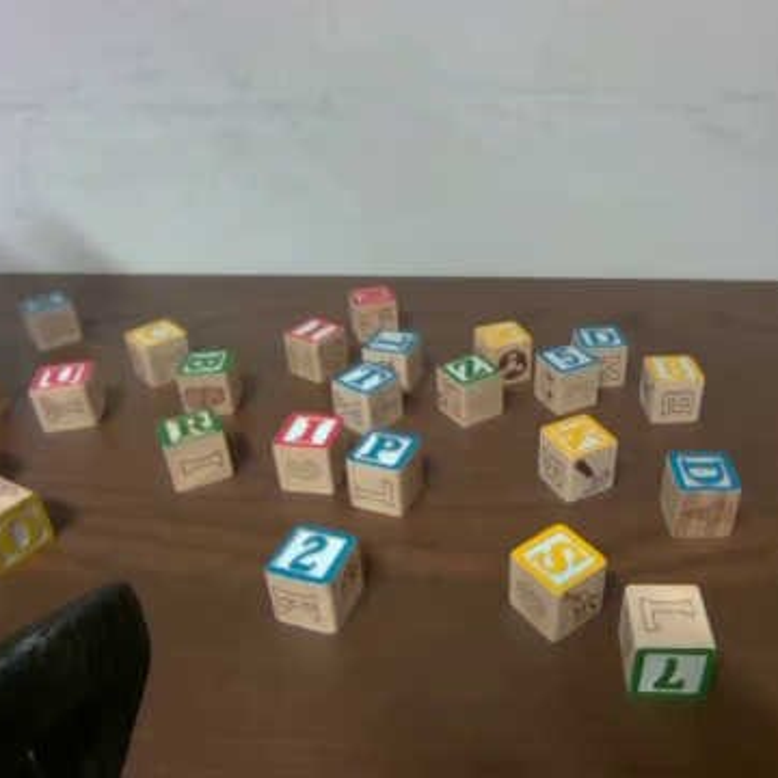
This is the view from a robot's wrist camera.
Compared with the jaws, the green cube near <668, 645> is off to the right.
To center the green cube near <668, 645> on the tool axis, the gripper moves 6.2 centimetres right and 11.8 centimetres down.
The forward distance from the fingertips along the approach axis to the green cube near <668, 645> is 11.8 centimetres.
